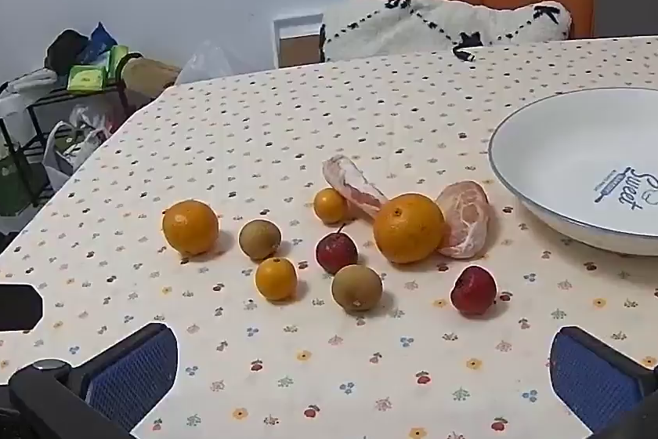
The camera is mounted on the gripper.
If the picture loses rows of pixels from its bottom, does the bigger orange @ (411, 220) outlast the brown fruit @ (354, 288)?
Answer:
yes
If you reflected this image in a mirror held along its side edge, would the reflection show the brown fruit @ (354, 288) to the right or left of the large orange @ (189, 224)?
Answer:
left
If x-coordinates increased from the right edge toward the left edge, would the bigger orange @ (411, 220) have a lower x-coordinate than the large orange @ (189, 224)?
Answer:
yes
